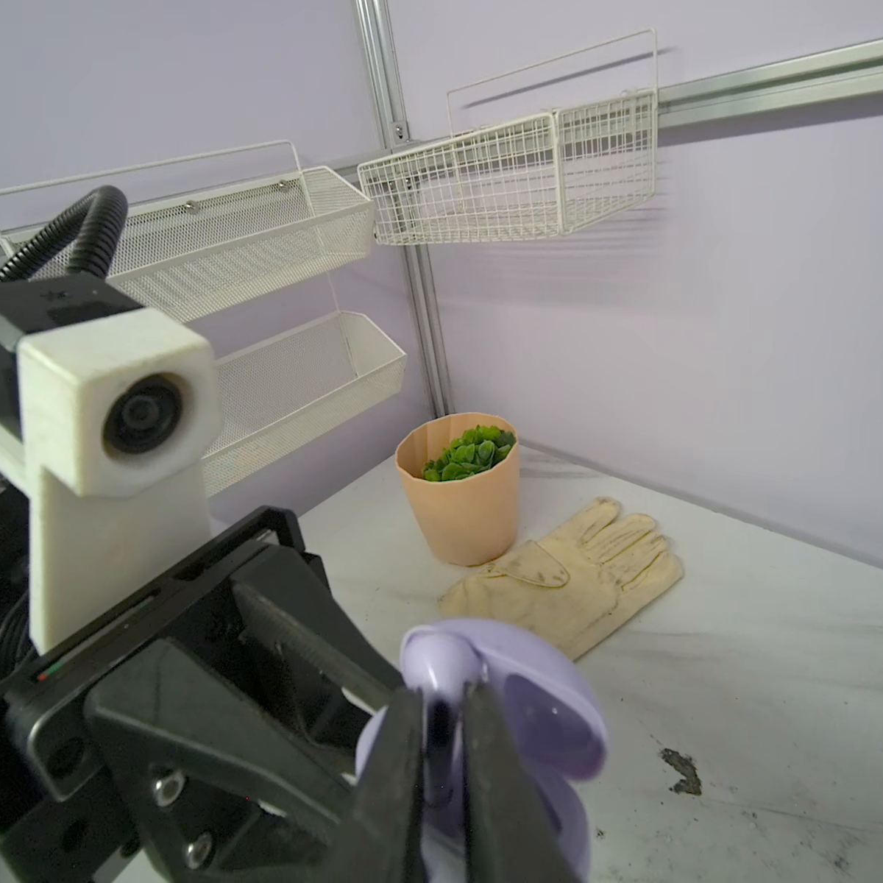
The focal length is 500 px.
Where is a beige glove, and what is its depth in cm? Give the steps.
Position in the image: (571, 583)
Endpoints: (532, 541), (596, 643)
Size in the image = sqrt((596 - 532)^2 + (643 - 541)^2) = 120 px
True size: about 12.5 cm
Depth = focal length * true size / size in the image = 500 * 12.5 / 120 = 52.1 cm
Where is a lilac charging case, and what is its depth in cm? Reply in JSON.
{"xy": [453, 651], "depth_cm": 9.9}
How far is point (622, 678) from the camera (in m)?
0.41
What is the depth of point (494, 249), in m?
0.68
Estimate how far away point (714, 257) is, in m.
0.48
